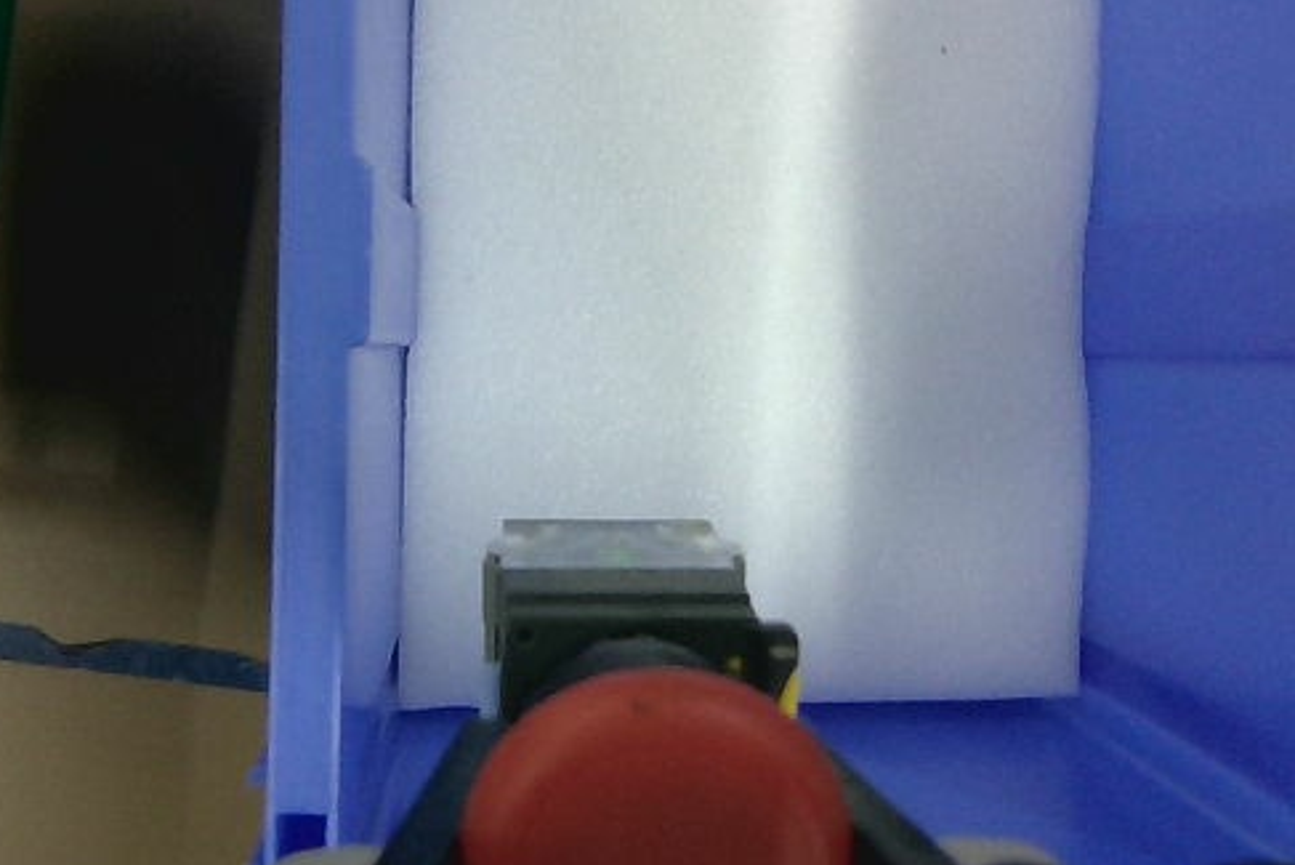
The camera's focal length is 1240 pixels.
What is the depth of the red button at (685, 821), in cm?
12.7
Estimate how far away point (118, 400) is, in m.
0.332
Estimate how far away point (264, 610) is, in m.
0.336
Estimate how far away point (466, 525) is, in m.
0.305
